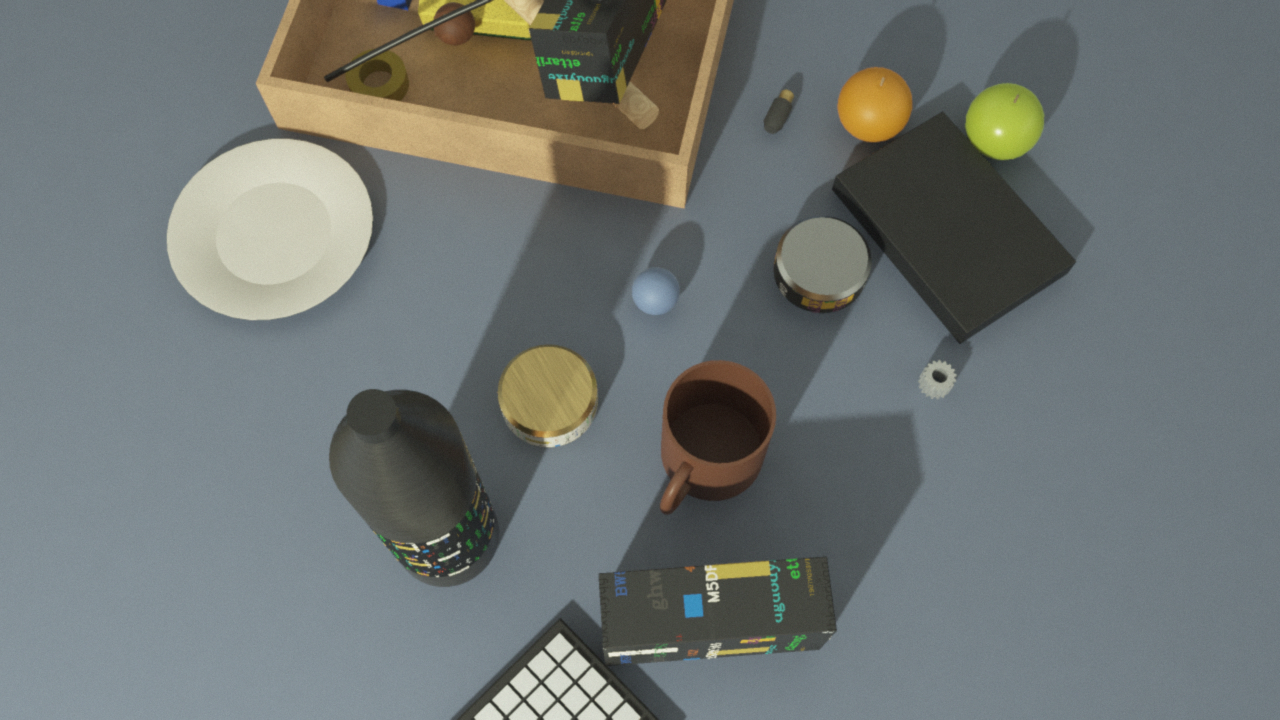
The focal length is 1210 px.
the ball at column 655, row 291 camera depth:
1.06 meters
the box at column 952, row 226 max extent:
0.19 meters
